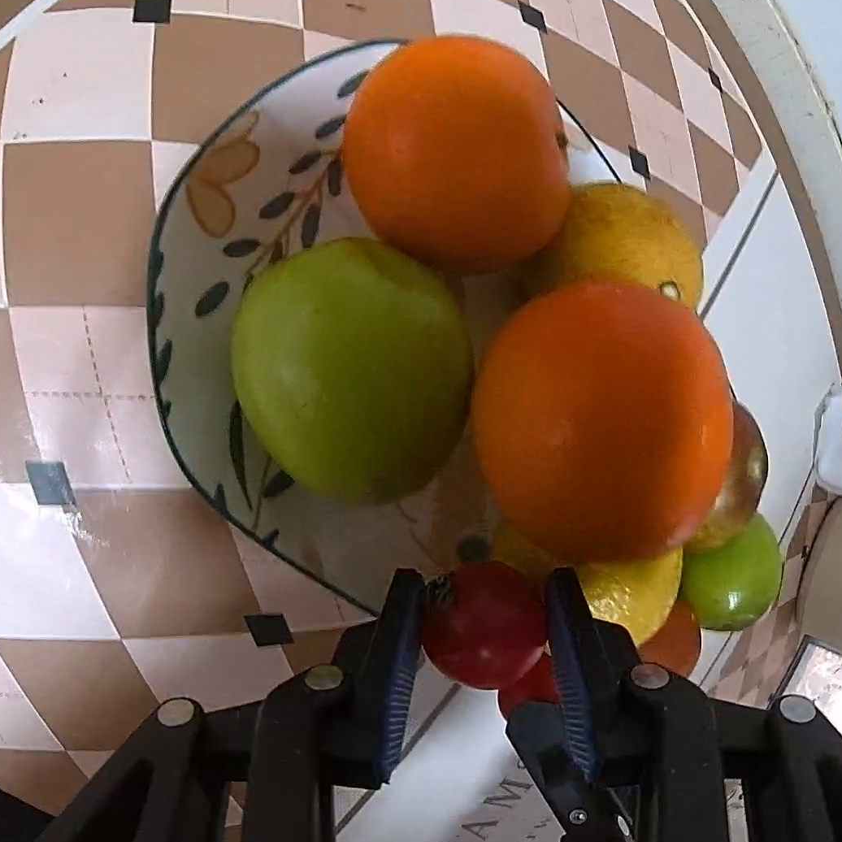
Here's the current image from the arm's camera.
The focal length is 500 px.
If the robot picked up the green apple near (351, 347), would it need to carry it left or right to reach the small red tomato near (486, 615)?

Right.

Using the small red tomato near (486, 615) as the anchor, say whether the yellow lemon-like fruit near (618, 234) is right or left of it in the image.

Right.

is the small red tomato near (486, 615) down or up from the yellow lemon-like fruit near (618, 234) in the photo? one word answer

Down.

